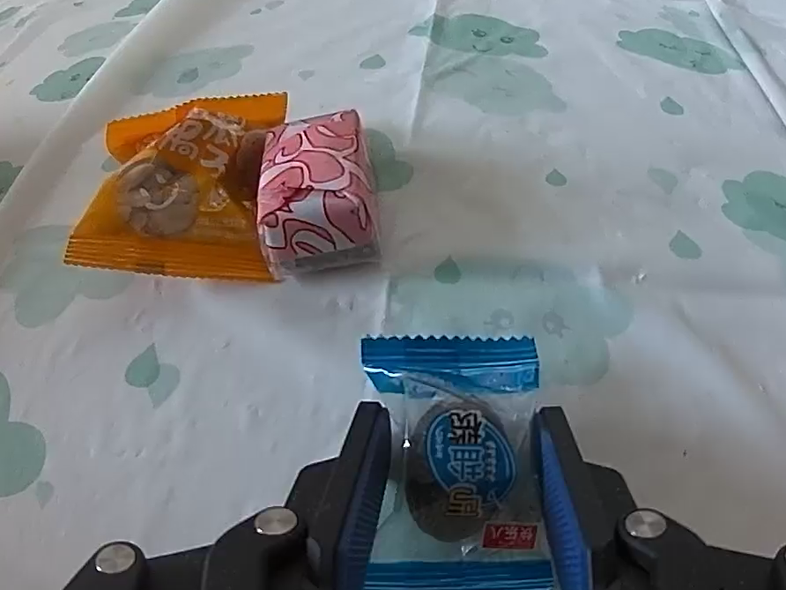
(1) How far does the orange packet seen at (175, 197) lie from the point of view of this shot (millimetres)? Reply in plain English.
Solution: The orange packet seen at (175, 197) sits 145 mm from the camera.
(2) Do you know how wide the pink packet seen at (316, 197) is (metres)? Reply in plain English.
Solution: The width of the pink packet seen at (316, 197) is 0.033 m.
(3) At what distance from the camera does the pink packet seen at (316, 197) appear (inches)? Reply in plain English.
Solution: Looking through the camera, the pink packet seen at (316, 197) is about 5.6 in away.
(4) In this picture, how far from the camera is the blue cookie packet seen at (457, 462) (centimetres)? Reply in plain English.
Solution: Relative to the camera, the blue cookie packet seen at (457, 462) sits at a depth of 10.4 cm.
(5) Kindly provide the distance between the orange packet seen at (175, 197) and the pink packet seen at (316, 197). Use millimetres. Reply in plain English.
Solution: The straight-line distance between the orange packet seen at (175, 197) and the pink packet seen at (316, 197) is 46 mm.
